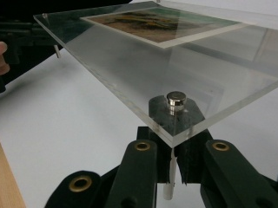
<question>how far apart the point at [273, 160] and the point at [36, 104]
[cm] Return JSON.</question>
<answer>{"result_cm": 30.3}</answer>
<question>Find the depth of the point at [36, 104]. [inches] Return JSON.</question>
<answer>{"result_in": 11.6}</answer>
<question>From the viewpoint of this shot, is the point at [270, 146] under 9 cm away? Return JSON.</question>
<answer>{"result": false}</answer>
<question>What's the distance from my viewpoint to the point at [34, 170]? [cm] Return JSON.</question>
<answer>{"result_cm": 20.4}</answer>
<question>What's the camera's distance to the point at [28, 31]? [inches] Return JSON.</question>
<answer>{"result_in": 11.3}</answer>
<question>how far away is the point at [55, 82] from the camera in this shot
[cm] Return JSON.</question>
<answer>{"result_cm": 32.1}</answer>
